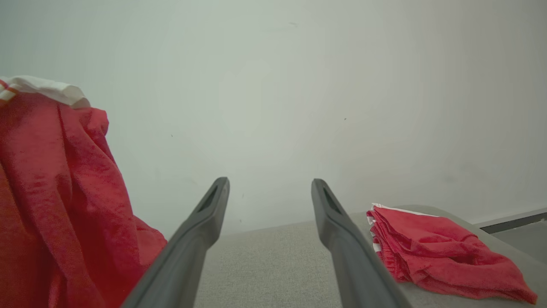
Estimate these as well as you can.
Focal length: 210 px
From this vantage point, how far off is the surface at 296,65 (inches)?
I'd estimate 24.7in.

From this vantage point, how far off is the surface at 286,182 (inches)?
I'd estimate 27.8in.

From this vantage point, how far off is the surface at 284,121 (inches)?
I'd estimate 26.0in.

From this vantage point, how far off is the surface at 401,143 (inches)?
I'd estimate 26.5in.

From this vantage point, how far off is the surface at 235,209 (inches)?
I'd estimate 28.7in.

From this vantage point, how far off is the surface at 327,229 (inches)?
I'd estimate 3.3in.

